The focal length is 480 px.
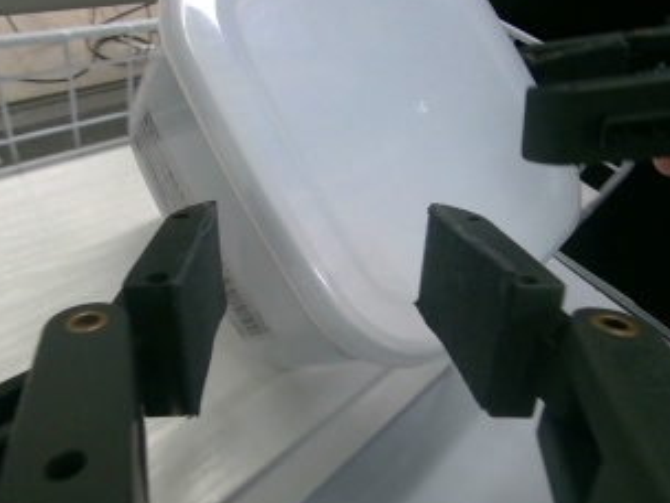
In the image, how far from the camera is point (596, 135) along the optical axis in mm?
144

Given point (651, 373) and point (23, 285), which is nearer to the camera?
point (651, 373)

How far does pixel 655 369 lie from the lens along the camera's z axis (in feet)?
0.224

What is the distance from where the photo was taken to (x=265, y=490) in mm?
301

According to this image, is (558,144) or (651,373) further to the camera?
(558,144)

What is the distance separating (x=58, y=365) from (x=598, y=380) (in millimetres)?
73

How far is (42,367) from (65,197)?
142mm

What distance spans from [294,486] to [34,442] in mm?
289

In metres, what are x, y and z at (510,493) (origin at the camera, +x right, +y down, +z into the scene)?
(0.129, 0.179, 0.366)

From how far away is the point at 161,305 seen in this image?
78 mm

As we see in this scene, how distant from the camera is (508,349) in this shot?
0.281 ft

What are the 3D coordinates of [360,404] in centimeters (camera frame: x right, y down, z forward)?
(1.8, 11.4, 36.0)

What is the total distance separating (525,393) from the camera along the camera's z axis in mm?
89

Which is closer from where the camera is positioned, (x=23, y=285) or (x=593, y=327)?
(x=593, y=327)

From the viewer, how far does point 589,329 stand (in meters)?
0.076

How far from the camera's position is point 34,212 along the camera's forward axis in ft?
0.563

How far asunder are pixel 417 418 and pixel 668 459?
0.348 m

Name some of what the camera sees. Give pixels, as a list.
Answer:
- barcode label (239, 305)
